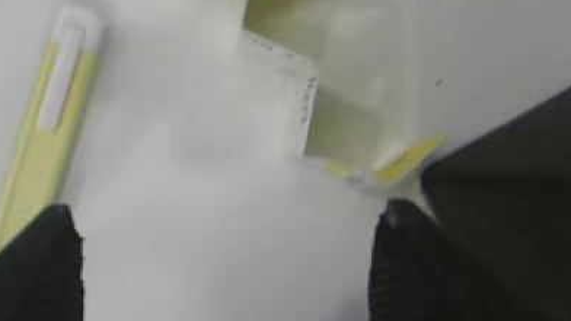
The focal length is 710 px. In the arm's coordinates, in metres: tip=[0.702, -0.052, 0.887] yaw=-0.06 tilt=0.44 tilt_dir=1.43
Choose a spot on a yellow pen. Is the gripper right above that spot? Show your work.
Yellow pen: at (53, 123)
Where the gripper would land: (203, 160)
Gap right in the picture: about -0.044 m
Gap up in the picture: about 0.012 m
Picture right, in the arm's axes = (cos(yaw), sin(yaw)) = (cos(-0.06), sin(-0.06)) = (0.998, -0.060)
Picture up, in the arm's axes = (-sin(yaw), cos(yaw)) = (0.060, 0.998)
Move = gap right * picture right + gap up * picture up = -0.044 * (0.998, -0.060) + 0.012 * (0.060, 0.998) = (-0.043, 0.015) m
Goal = tip + move = (0.702, -0.052) + (-0.043, 0.015) = (0.659, -0.037) m
Distance to move = sqrt((-0.043)^2 + 0.015^2) = 0.046 m
Lined up (within 0.02 m)? 0.046 >= 0.02, so no
